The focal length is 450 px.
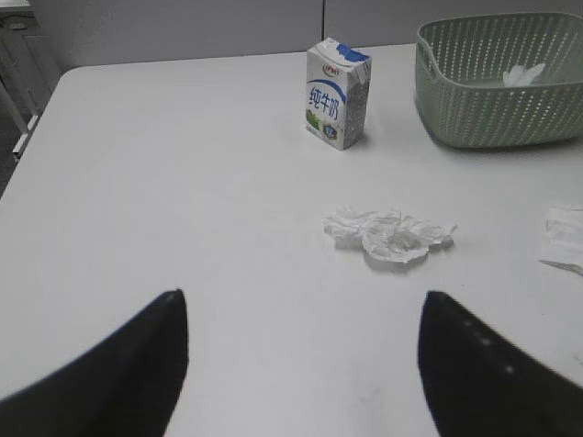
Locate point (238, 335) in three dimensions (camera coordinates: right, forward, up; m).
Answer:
(-0.044, 0.381, -0.098)

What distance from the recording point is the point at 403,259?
412 millimetres

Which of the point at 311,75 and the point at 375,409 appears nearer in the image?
the point at 375,409

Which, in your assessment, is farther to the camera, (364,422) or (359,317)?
(359,317)

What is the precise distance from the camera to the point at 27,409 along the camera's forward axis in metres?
0.068

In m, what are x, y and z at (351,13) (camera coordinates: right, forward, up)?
(0.086, 0.647, 0.297)

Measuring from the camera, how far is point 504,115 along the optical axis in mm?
470

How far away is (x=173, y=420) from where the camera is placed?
1.109 feet

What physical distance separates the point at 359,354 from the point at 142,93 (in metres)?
0.462

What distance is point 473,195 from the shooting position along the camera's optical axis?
18.86 inches

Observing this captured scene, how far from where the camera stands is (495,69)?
0.596m

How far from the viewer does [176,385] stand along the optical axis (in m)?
0.113

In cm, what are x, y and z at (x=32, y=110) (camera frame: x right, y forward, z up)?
(-91.2, 160.0, 38.1)

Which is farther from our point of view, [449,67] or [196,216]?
[449,67]

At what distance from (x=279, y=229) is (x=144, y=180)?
171mm

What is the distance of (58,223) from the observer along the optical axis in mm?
469

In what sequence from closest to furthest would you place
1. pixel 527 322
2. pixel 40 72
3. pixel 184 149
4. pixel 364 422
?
pixel 364 422 → pixel 527 322 → pixel 184 149 → pixel 40 72

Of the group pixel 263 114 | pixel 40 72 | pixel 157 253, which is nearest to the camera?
pixel 157 253

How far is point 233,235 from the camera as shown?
0.452 m

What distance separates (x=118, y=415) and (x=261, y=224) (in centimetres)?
38.3

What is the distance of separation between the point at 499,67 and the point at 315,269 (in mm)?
394

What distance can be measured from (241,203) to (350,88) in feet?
0.551

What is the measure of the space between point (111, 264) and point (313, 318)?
199 mm
